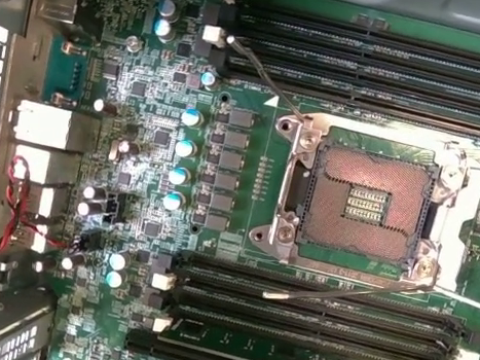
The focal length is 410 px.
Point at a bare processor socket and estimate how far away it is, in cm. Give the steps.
Position in the image: (361, 202)
Edge pixels: (282, 178), (465, 223)
Span in the image = √((465 - 282)² + (223 - 178)²) = 188 px
True span ≈ 8.8 cm
Depth = focal length · true span / span in the image = 410 · 8.8 / 188 = 19.2 cm
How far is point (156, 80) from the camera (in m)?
0.201
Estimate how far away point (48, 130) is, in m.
0.175
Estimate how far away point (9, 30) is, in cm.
16.3
